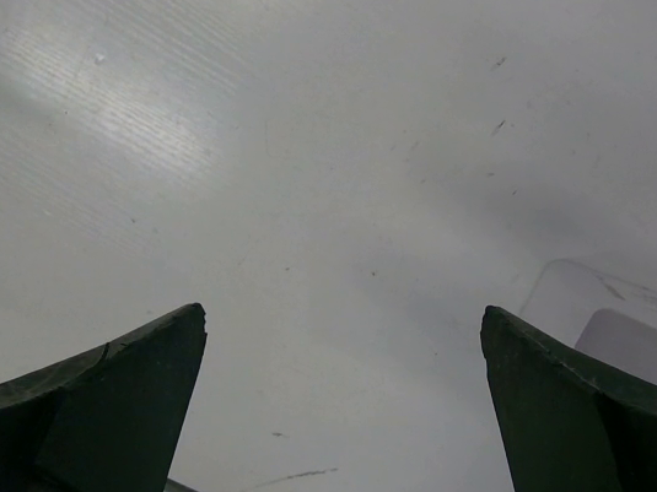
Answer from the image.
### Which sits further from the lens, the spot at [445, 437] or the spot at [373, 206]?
The spot at [445, 437].

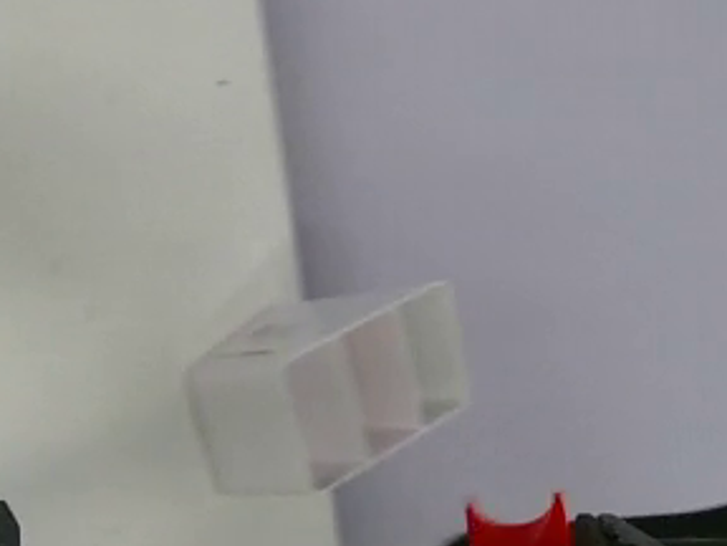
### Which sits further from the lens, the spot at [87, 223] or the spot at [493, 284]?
The spot at [493, 284].

